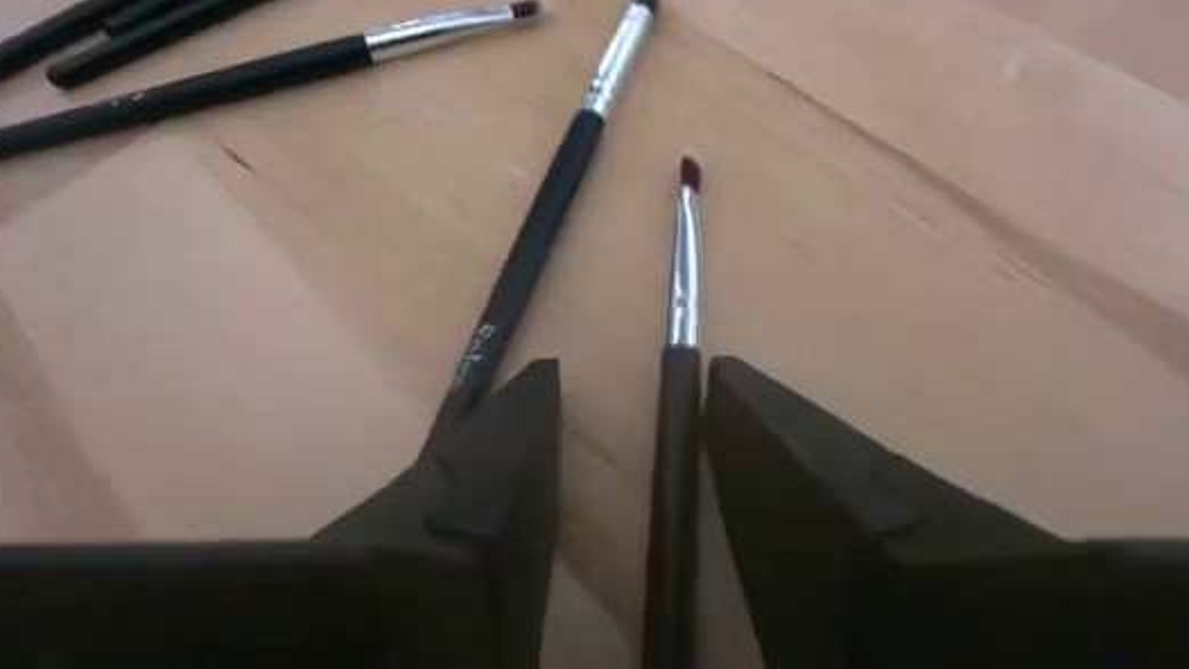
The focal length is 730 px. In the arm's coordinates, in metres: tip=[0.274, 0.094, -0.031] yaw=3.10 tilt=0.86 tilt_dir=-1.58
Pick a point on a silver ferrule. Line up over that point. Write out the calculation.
Silver ferrule: pixel (683, 317)
Where the gripper would land: (645, 391)
Offset right in the image ≈ 0.005 m
Offset up in the image ≈ 0.006 m
Image right, in the arm's axes = (cos(yaw), sin(yaw)) = (cos(3.10), sin(3.10)) = (-0.999, 0.042)
Image up, in the arm's axes = (-sin(yaw), cos(yaw)) = (-0.042, -0.999)
Move = offset right * image right + offset up * image up = 0.005 * (-0.999, 0.042) + 0.006 * (-0.042, -0.999) = (-0.005, -0.006) m
Target = tip + move = (0.274, 0.094) + (-0.005, -0.006) = (0.269, 0.088) m
Length of the move = sqrt((-0.005)^2 + (-0.006)^2) = 0.008 m
Lined up already (within 0.02 m)? 0.008 < 0.02, so yes
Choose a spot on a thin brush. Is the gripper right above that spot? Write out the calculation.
Thin brush: pixel (337, 57)
Where the gripper would land: (645, 391)
Offset right in the image ≈ -0.052 m
Offset up in the image ≈ 0.057 m
Image right, in the arm's axes = (cos(yaw), sin(yaw)) = (cos(3.10), sin(3.10)) = (-0.999, 0.042)
Image up, in the arm's axes = (-sin(yaw), cos(yaw)) = (-0.042, -0.999)
Move = offset right * image right + offset up * image up = -0.052 * (-0.999, 0.042) + 0.057 * (-0.042, -0.999) = (0.050, -0.059) m
Target = tip + move = (0.274, 0.094) + (0.050, -0.059) = (0.324, 0.035) m
Length of the move = sqrt(0.050^2 + (-0.059)^2) = 0.077 m
Lined up (within 0.02 m)? 0.077 >= 0.02, so no
